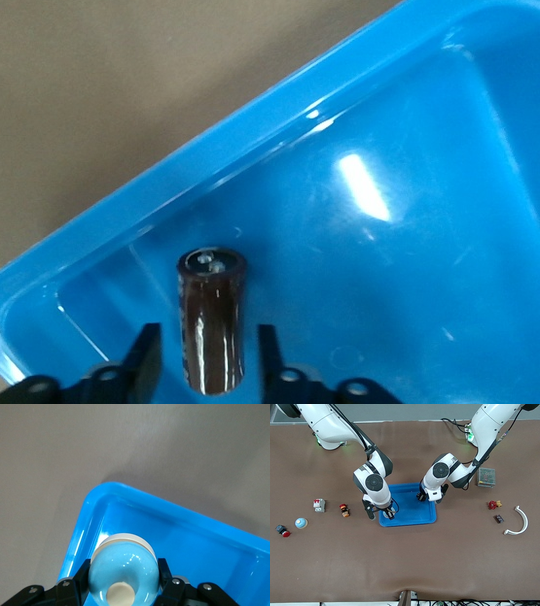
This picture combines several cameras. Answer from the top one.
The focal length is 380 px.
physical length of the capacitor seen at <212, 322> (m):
0.06
